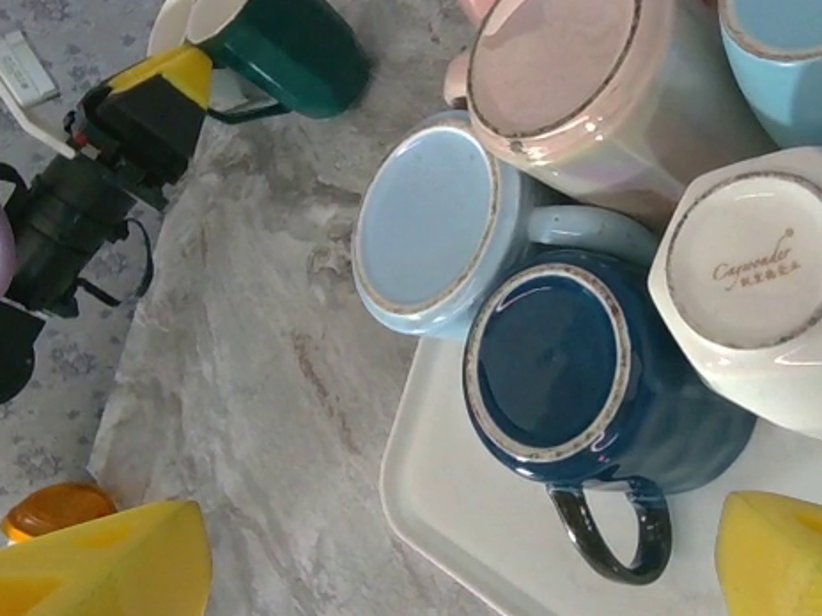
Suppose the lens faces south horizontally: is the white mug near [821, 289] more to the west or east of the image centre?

west

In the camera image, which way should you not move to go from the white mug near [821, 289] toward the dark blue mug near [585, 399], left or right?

right

